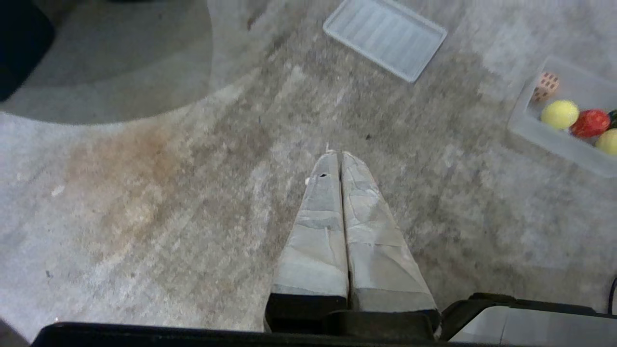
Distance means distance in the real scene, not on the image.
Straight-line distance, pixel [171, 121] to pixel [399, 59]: 22.3 inches.
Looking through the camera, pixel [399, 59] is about 30.4 inches away.
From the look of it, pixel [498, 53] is 30.9 inches from the camera.
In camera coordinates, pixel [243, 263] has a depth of 24.8 inches.
